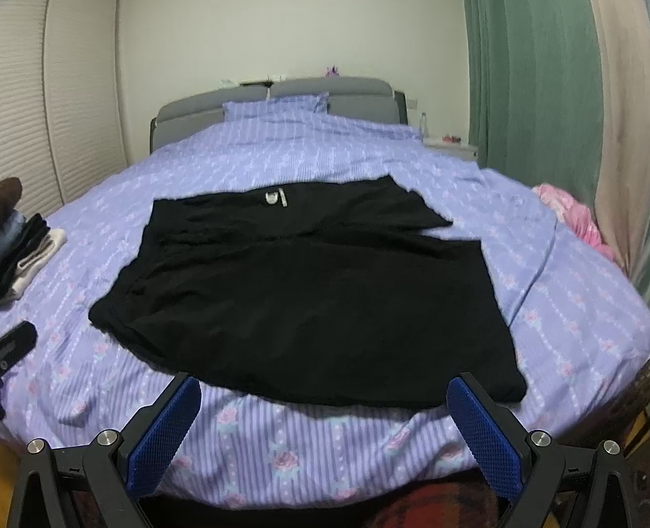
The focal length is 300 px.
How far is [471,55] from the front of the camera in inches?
60.86

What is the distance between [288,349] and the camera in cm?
25.3

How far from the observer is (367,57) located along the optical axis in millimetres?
1748

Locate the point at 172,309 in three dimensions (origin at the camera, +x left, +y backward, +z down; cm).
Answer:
(16.6, -29.3, 4.7)

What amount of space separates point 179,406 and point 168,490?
213mm

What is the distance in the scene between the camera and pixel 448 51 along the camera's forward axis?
1.642 m

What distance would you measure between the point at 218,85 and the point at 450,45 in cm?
171.2

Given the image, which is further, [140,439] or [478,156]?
[478,156]

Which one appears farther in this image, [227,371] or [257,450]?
[227,371]

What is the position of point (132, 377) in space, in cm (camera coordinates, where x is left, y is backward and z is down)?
(19.3, -23.9, 11.0)

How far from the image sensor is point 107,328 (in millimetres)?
283

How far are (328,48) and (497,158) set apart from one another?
4.423 feet

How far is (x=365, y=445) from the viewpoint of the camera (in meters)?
0.205

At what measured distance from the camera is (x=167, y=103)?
1.844m

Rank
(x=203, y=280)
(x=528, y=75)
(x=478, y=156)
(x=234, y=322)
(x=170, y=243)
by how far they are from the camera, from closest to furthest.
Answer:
(x=234, y=322), (x=203, y=280), (x=170, y=243), (x=528, y=75), (x=478, y=156)

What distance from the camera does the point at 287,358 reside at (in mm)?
246

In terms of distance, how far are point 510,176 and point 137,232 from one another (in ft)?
5.809

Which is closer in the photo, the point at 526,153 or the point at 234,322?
the point at 234,322

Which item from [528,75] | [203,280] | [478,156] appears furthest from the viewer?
[478,156]

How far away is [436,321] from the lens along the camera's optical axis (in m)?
0.277

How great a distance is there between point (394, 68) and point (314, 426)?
7.367ft

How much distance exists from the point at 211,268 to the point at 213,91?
196.5 cm

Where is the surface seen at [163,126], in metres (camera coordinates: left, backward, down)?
(1.121, -1.730, -0.987)
